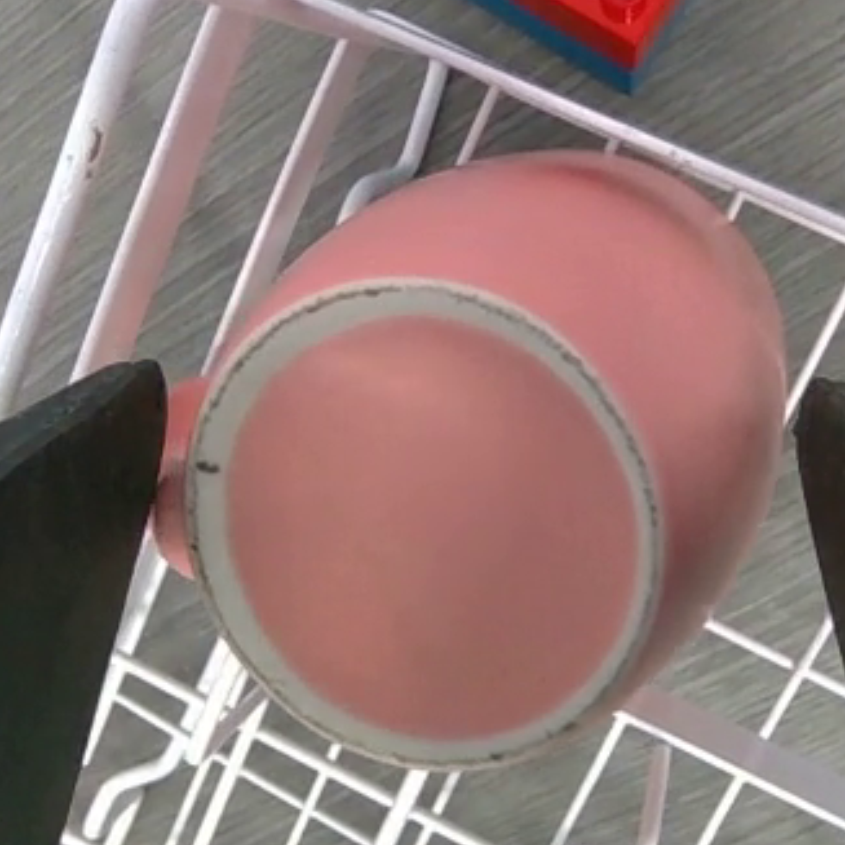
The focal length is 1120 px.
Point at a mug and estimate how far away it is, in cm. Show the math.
Location: (469, 479)
Opposite edges: (307, 247), (676, 649)
Size in the image = sqrt((676 - 307)**2 + (649 - 247)**2) = 546 px
Actual size ~ 6.2 cm
Depth = focal length * actual size / size in the image = 1120 * 6.2 / 546 = 12.7 cm
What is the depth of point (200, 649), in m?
0.302
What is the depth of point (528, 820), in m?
0.277
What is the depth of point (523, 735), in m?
0.122
